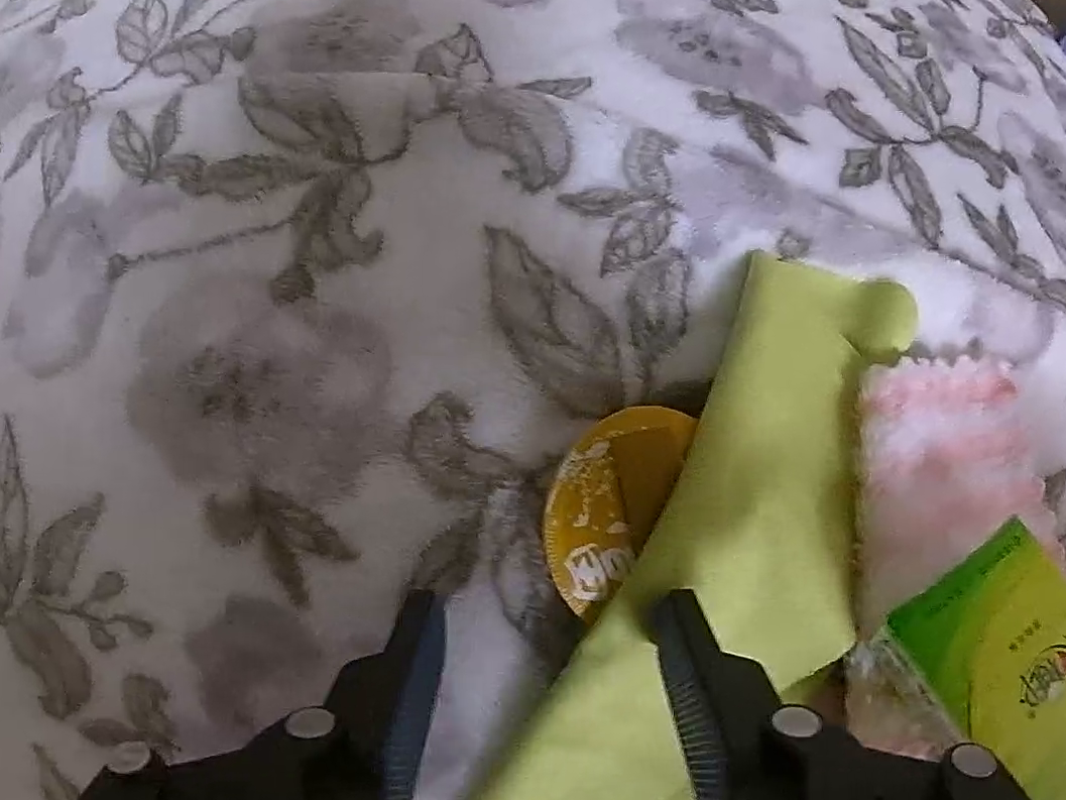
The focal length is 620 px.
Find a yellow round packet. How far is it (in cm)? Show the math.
Position in the image: (608, 501)
Opposite edges: (556, 589), (654, 406)
Size in the image = √((654 − 556)² + (589 − 406)²) = 208 px
Physical size ≈ 4.4 cm
Distance from the camera = focal length × physical size / size in the image = 620 × 4.4 / 208 = 13.1 cm
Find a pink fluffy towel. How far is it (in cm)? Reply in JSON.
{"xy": [941, 450], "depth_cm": 14.1}
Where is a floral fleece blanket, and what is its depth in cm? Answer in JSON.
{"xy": [245, 258], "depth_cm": 14.6}
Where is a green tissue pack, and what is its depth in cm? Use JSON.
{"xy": [1024, 663], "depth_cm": 9.0}
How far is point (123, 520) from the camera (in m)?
0.131
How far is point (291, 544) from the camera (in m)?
0.135
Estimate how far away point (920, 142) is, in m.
0.180
